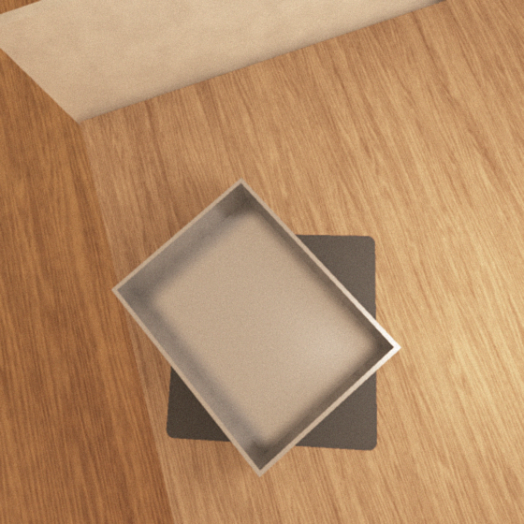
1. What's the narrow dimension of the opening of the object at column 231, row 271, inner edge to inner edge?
10.8 in
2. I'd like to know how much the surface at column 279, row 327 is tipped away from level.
0 deg
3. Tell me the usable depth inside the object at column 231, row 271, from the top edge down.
3.6 in
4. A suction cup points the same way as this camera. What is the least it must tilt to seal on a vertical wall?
78 deg
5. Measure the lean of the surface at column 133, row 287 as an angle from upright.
0 deg
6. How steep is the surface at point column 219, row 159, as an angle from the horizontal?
0 deg
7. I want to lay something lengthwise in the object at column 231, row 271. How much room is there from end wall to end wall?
14.3 in
